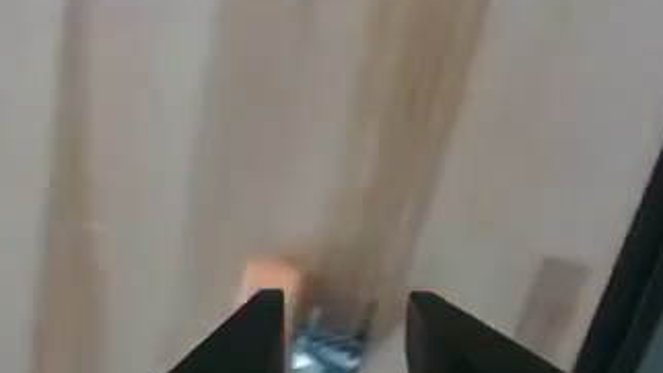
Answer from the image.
What is the depth value of the orange-handled metal fork at pixel x=326, y=365? No need to be exact. Answer in a sentence.
The orange-handled metal fork at pixel x=326, y=365 has a depth from the camera of 235 mm.

how far away is the point at x=305, y=334 from the camera in this shot
No need to be exact. Answer in a sentence.
The point at x=305, y=334 has a depth from the camera of 233 mm.

what is distance of the point at x=569, y=258 to the camera
No need to be exact. Answer in a sentence.
From the lens, the point at x=569, y=258 is about 226 mm away.

What's the z-distance of the point at x=447, y=200 from the camera? No need to be exact. Answer in a sentence.
Looking through the camera, the point at x=447, y=200 is about 220 mm away.

